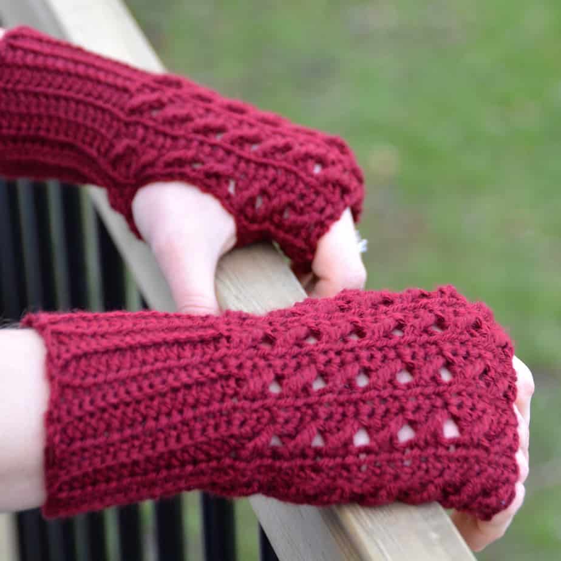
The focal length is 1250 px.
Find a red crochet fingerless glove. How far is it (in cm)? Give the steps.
Pixel: (285, 404)
Edges: (48, 407), (515, 396)
Span in the image = sqrt((515 - 48)^2 + (407 - 396)^2) = 467 px
Physical span ≈ 19.0 cm
Depth = focal length * physical span / span in the image = 1250 * 19.0 / 467 = 50.9 cm
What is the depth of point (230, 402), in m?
0.508
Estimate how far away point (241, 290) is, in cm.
59.8
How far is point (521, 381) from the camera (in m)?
0.548
